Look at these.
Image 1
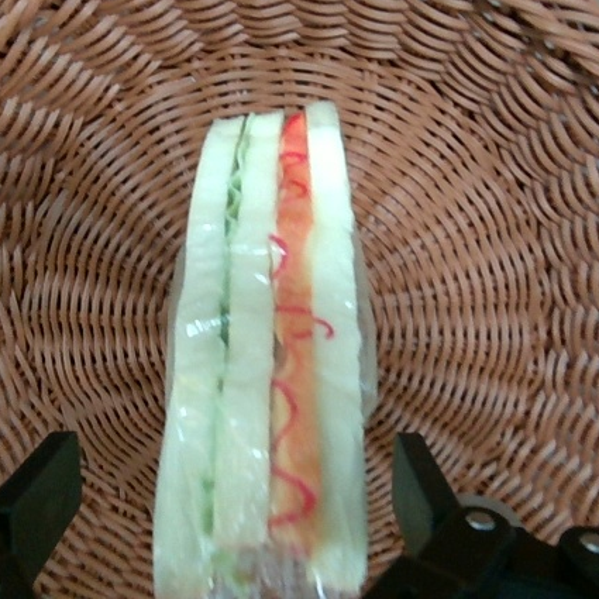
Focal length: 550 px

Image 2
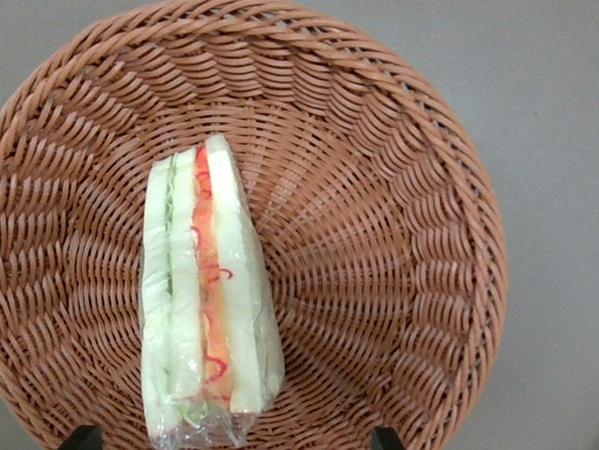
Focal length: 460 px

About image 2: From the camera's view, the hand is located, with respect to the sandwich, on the right.
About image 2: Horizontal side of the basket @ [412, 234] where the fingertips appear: left
